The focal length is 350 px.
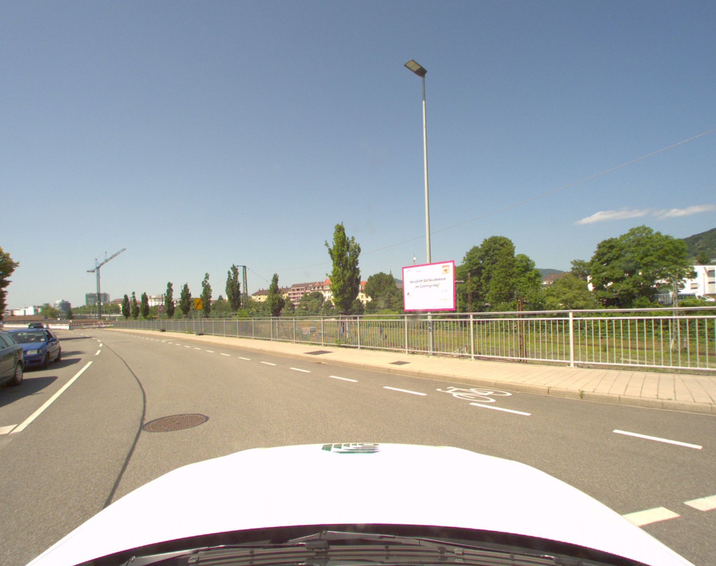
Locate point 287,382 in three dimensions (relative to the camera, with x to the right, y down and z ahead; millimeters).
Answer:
(-1627, 2257, 7870)

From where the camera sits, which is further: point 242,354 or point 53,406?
point 242,354

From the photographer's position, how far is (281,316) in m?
21.7

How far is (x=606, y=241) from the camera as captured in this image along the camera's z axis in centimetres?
7470

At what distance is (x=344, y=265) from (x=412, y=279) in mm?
5114

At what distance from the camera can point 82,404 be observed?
6.27 meters

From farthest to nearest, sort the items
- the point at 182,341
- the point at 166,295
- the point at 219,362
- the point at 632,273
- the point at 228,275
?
the point at 632,273 > the point at 166,295 > the point at 228,275 > the point at 182,341 > the point at 219,362

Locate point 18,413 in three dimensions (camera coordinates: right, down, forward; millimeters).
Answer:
(-5938, 2235, 5762)

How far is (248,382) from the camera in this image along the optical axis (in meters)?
7.91

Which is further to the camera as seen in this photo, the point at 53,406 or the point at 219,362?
the point at 219,362

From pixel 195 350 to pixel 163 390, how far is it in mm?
10156

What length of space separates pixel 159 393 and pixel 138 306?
201 feet

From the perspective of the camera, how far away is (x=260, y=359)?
12.4m

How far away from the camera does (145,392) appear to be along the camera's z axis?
7.14 meters

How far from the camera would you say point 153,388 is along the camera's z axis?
7506 millimetres

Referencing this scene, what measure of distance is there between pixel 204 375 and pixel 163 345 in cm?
1302

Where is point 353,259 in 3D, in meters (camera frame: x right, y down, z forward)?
(-0.24, -1.02, 16.20)

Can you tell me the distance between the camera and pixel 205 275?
32303mm

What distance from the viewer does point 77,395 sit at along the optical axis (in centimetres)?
702

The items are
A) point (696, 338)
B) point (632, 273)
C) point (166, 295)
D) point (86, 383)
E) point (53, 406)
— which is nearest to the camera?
point (53, 406)

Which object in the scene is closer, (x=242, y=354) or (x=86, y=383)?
(x=86, y=383)

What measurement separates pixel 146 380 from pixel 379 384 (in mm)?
5914

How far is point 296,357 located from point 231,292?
1581cm
